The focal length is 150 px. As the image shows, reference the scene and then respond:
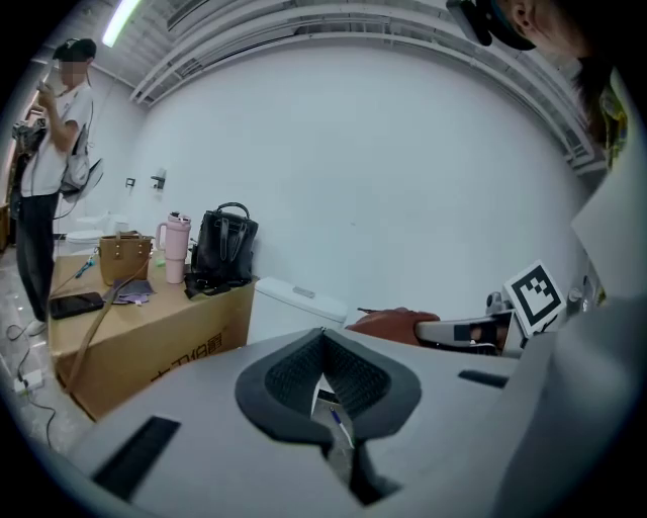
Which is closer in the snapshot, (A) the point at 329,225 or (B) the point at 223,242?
(B) the point at 223,242

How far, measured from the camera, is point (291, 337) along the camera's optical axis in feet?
0.305

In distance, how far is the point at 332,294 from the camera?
714mm

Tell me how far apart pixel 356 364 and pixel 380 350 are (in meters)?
0.015

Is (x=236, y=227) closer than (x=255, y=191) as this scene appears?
Yes

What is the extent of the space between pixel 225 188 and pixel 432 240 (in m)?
1.175

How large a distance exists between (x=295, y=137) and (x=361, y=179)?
0.450 m

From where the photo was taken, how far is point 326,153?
69.0 centimetres

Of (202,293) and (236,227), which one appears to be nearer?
(202,293)

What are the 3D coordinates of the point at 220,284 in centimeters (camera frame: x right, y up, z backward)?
(-40.7, -11.2, -54.0)

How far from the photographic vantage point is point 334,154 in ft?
2.241

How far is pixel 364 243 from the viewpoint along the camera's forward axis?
67.9 cm

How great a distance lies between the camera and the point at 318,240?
71.5 centimetres

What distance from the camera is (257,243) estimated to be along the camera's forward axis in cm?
77.6

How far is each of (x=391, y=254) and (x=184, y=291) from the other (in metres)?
0.831

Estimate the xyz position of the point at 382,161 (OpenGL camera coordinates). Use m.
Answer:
(0.292, 0.465, -0.644)

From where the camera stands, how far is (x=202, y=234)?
1.679 feet

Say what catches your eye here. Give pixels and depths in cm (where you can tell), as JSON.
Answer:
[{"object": "black bag", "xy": [224, 249], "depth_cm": 53.9}, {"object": "person", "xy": [47, 173]}, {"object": "brown bag", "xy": [124, 257]}, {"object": "pink tumbler", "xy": [174, 247]}]
